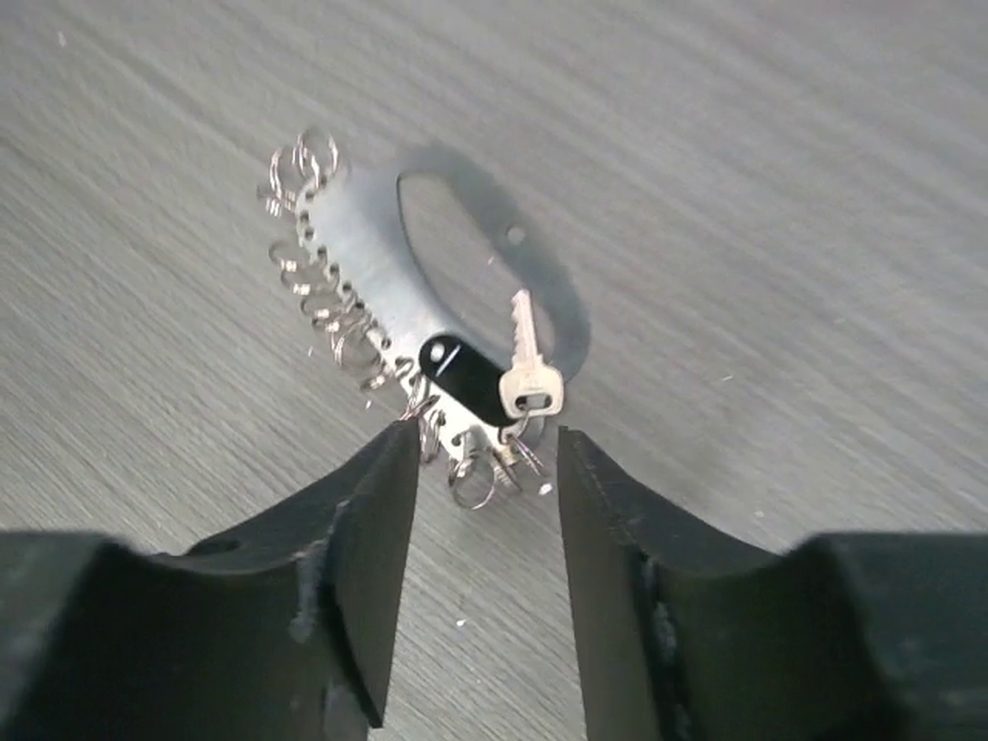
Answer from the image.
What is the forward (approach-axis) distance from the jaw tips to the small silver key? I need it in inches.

roughly 2.6 inches

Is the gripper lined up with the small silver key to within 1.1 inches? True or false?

false

